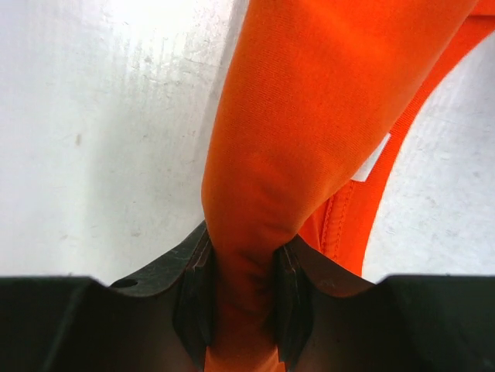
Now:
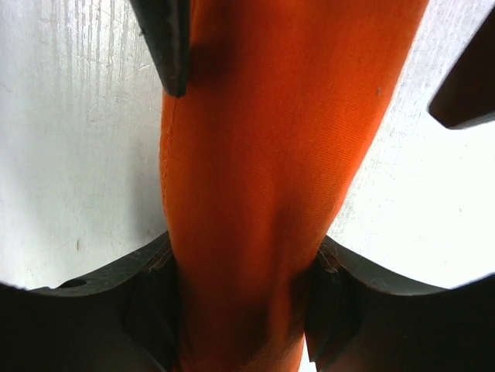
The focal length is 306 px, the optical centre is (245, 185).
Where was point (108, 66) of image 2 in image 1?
out of view
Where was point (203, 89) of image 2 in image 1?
moved
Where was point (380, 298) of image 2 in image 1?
on the gripper
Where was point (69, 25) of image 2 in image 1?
out of view
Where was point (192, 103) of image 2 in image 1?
moved
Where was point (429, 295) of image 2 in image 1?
on the gripper
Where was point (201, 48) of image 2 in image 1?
moved
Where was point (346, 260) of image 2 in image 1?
on the gripper
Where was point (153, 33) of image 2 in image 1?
moved
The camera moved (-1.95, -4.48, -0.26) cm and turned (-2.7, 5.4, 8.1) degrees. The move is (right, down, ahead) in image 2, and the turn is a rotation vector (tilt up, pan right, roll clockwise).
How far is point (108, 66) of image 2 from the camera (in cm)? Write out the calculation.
Match in image 1: out of view, so can't triangulate
Estimated depth ≈ 11.9 cm
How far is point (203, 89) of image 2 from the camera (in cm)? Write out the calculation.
Match in image 1: it moved, so can't triangulate
Estimated depth ≈ 8.2 cm
